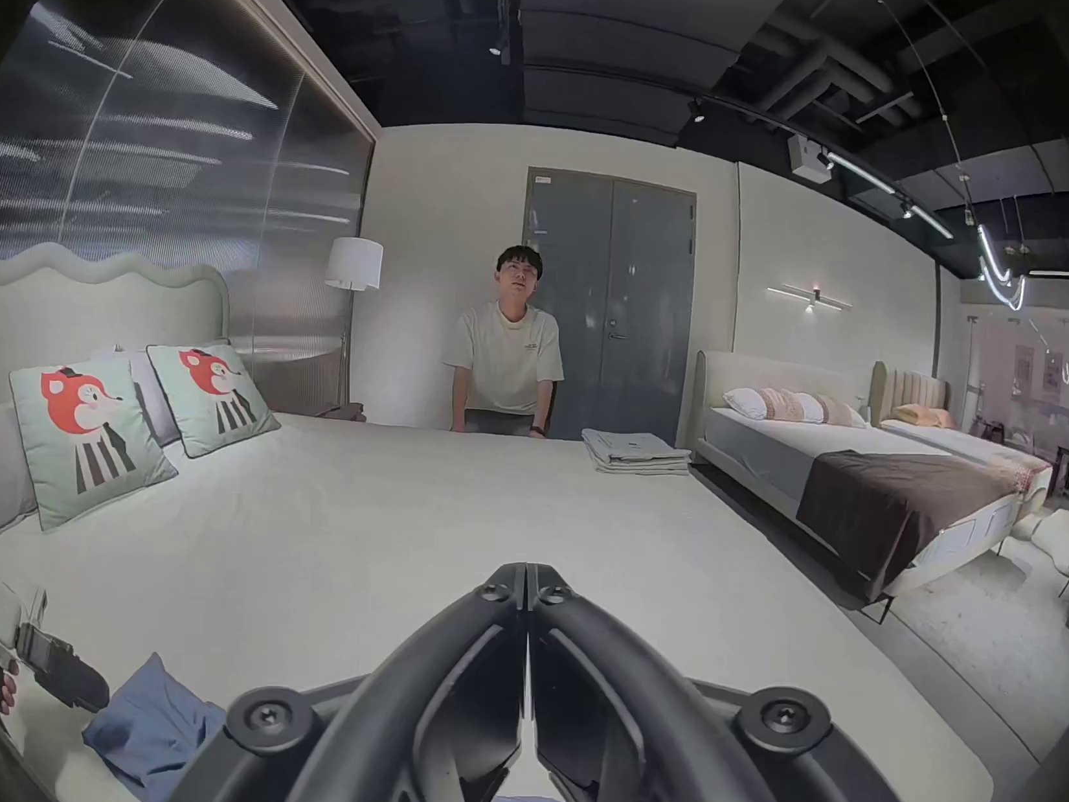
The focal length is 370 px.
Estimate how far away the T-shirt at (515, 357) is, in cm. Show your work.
True span ≈ 46.9 cm
Opposite edges: (448, 349), (561, 364)
Span in the image = √((561 - 448)² + (364 - 349)²) = 114 px
Depth = focal length × true span / span in the image = 370 × 46.9 / 114 = 152.2 cm
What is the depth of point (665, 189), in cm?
263.8
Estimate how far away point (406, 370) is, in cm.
277.3
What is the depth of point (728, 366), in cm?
270.2
